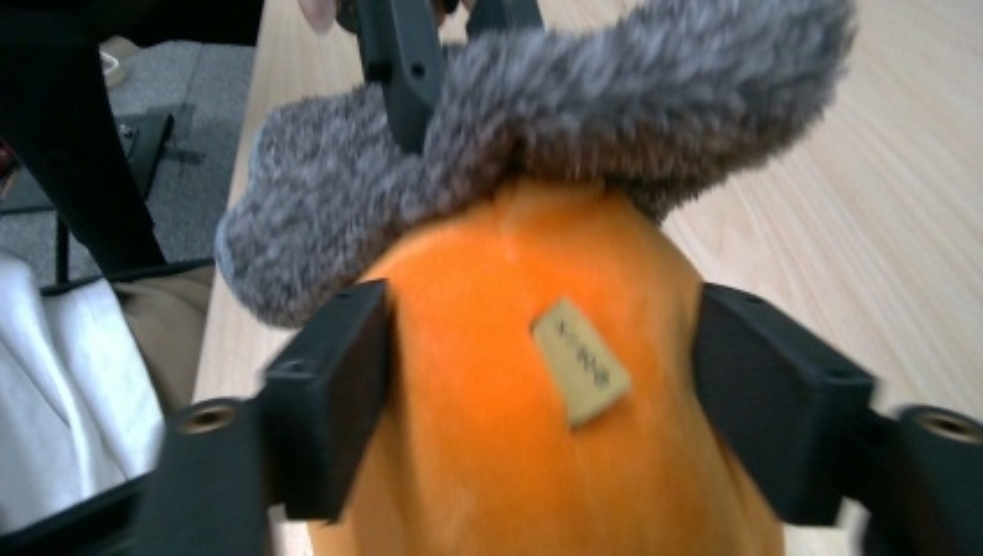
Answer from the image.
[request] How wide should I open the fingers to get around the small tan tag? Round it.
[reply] 1 centimeter
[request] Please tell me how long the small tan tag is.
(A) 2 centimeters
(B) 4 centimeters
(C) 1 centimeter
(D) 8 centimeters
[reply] A
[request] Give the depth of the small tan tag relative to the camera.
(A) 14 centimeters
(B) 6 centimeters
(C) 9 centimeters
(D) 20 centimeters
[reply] C
